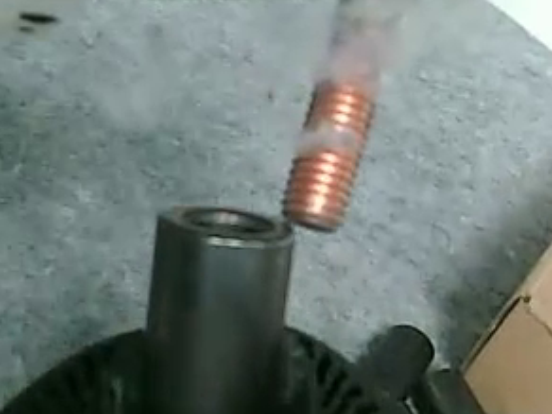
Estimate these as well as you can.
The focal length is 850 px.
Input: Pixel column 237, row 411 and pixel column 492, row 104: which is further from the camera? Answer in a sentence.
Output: Of pixel column 237, row 411 and pixel column 492, row 104, the one sitting further away is pixel column 492, row 104.
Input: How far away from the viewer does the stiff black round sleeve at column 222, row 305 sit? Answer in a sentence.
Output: From where the picture was taken, the stiff black round sleeve at column 222, row 305 is about 11.0 cm away.
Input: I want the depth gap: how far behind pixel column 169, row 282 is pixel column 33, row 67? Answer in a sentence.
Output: Pixel column 33, row 67 sits deeper in the scene than pixel column 169, row 282, by 24.8 cm.
